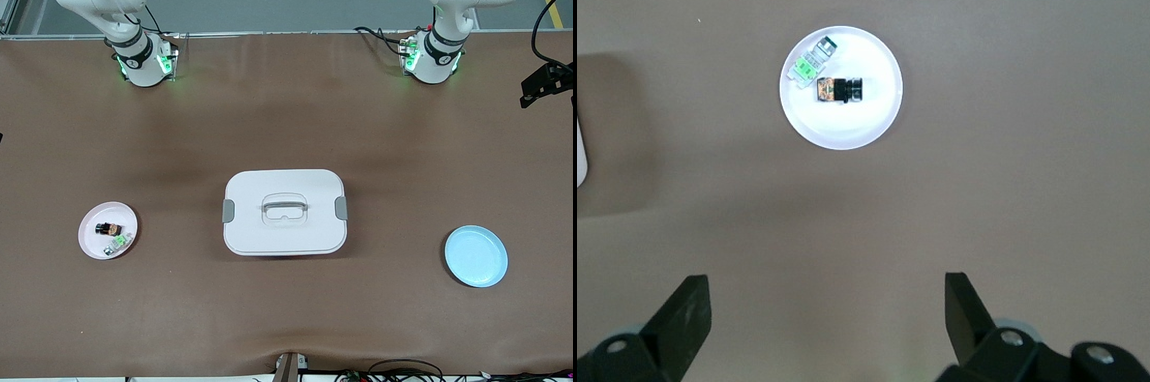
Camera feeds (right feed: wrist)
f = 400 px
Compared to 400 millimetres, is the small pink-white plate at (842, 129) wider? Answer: Nope
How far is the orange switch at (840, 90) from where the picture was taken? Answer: 591 millimetres
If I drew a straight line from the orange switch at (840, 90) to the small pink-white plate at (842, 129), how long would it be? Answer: 66 millimetres
